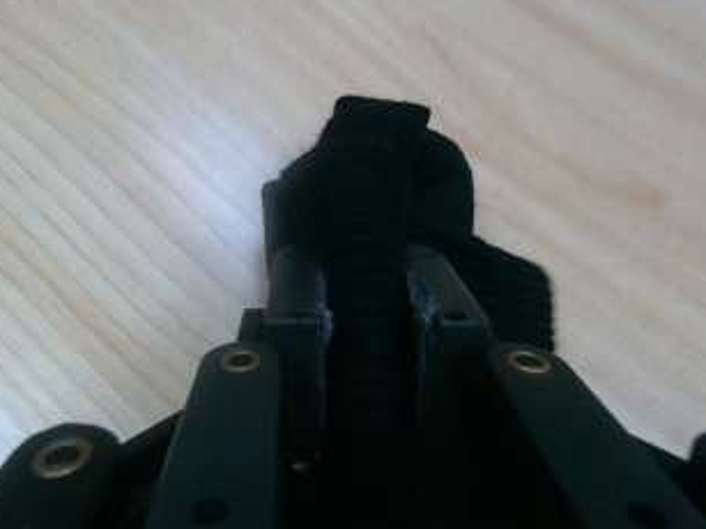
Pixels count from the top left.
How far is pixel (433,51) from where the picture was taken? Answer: 17.7 cm
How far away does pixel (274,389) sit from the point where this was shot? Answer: 6.3 cm
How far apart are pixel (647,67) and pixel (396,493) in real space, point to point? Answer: 18.9 cm
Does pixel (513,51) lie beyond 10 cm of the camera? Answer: Yes
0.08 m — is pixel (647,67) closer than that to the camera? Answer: No
